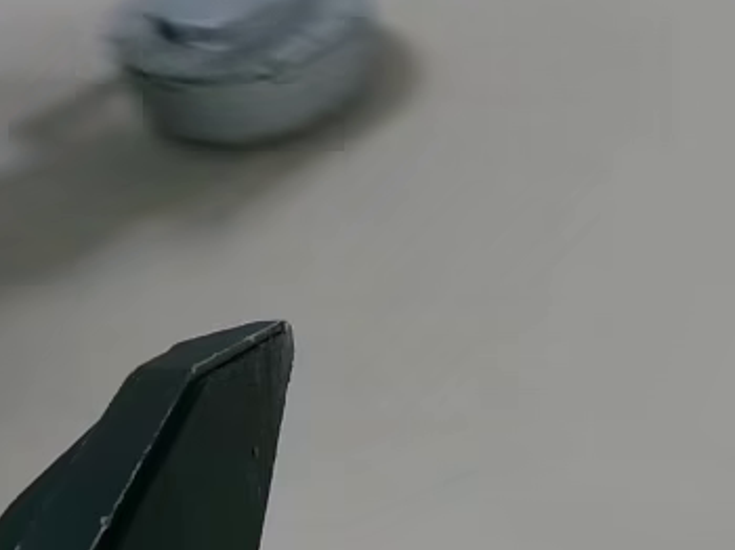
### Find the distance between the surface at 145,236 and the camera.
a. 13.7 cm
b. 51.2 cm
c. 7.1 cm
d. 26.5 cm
d

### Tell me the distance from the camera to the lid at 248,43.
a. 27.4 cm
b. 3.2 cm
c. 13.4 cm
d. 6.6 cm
a

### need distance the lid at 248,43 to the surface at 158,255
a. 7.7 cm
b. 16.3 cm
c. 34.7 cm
a

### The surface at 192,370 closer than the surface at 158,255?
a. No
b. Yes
b

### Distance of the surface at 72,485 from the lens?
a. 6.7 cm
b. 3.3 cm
a

